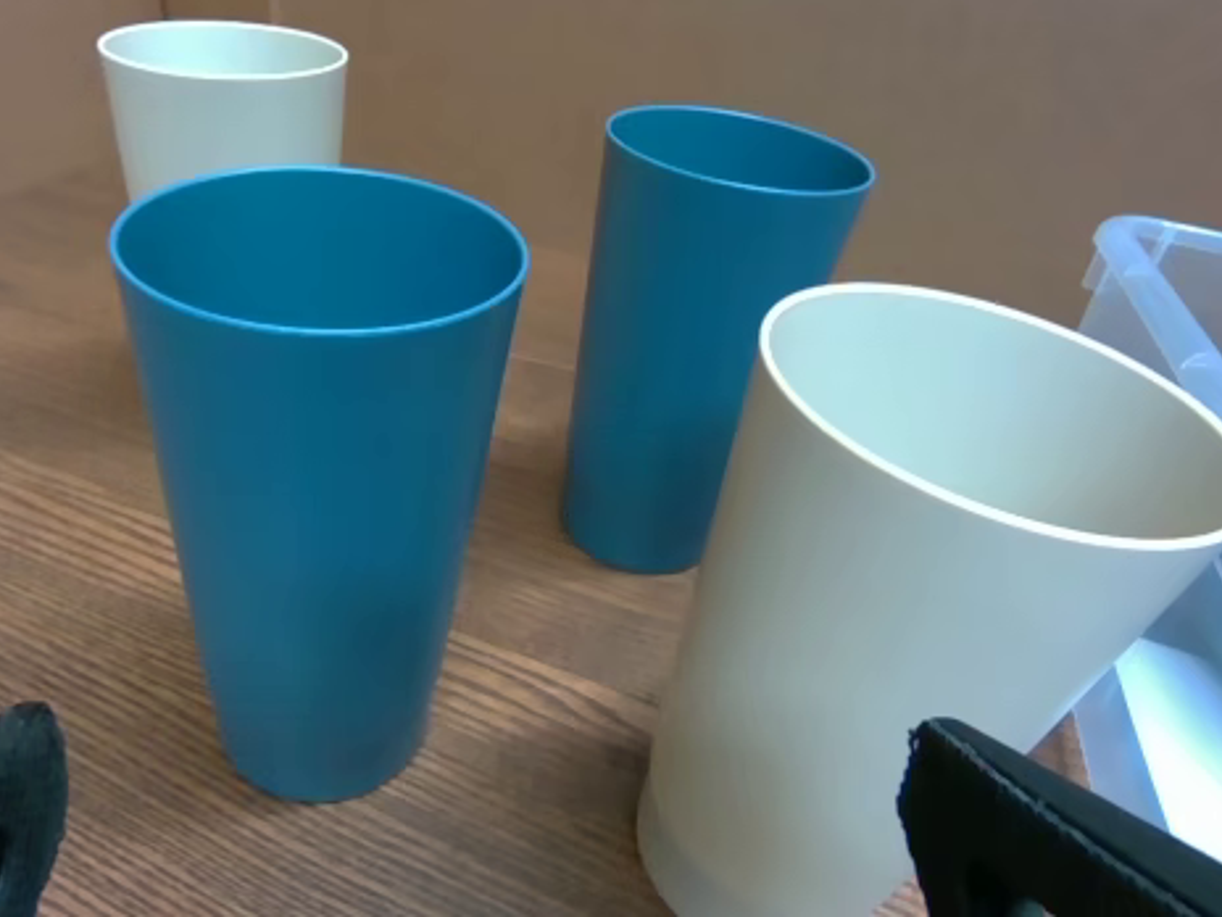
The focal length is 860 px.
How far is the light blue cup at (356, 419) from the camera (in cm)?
24.8
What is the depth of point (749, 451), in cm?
17.3
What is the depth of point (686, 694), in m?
0.211
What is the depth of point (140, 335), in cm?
17.0
